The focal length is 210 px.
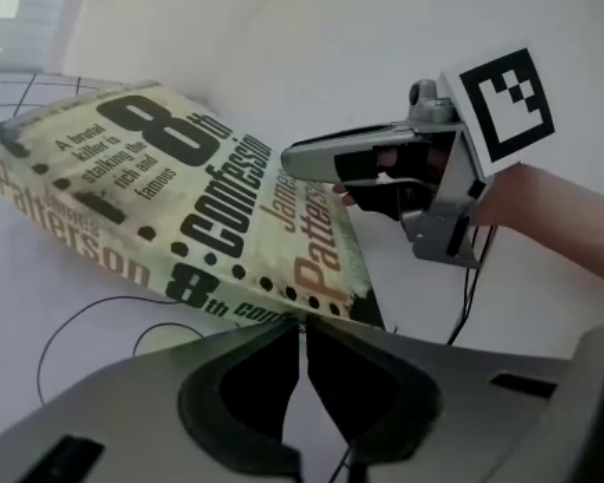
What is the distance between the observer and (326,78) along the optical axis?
0.238 meters

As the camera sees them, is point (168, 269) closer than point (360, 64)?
Yes

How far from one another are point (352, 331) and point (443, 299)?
0.209m

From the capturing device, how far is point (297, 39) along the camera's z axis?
0.237 m

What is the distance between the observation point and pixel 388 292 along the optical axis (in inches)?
10.14

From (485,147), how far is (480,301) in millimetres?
219

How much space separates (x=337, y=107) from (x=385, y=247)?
0.194m

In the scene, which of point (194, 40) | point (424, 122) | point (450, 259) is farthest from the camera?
point (194, 40)

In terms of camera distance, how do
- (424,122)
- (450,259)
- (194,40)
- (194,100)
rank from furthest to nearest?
(194,100)
(194,40)
(450,259)
(424,122)

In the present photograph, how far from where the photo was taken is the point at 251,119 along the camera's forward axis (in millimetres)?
309

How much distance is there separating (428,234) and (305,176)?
0.327ft

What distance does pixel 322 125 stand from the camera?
259 millimetres

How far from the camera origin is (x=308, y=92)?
254mm

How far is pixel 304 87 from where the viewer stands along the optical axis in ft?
0.838

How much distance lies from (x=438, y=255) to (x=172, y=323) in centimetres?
18.9

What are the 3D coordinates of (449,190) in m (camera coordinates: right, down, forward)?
(0.087, -0.028, 0.106)

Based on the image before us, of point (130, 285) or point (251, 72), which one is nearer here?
point (130, 285)

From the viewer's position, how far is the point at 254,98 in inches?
11.70

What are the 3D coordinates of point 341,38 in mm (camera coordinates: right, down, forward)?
(58, -282, 211)

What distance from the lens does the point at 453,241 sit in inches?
5.42

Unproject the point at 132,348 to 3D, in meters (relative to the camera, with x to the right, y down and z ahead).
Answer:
(-0.090, 0.060, 0.089)

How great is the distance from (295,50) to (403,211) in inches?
11.78

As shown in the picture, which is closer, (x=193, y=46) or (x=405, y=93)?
(x=405, y=93)
